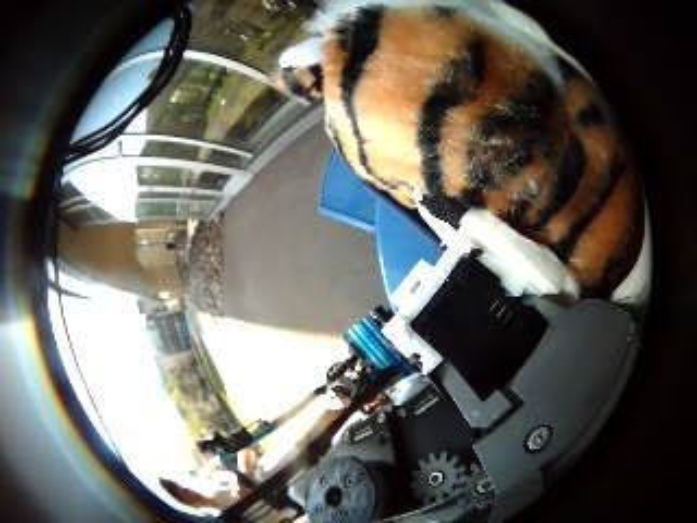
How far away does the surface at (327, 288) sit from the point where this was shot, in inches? The camera is 61.1 in from the surface at (327, 288).
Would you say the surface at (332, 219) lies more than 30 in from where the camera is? Yes.
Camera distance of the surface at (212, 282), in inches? 152.9 in, roughly.
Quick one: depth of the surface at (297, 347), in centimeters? Around 189.3 cm.
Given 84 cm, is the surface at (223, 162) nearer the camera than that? No.
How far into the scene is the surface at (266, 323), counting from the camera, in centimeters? Around 229.3 cm.
